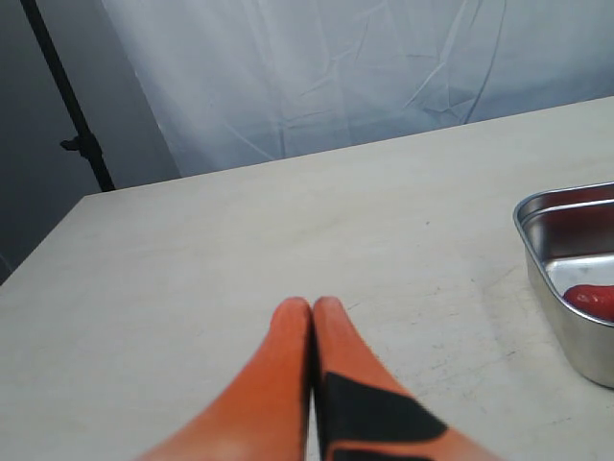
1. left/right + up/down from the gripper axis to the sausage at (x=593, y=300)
Right: 7.7 in; down: 4.0 in.
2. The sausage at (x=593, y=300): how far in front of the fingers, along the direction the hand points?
Approx. 7.3 in.
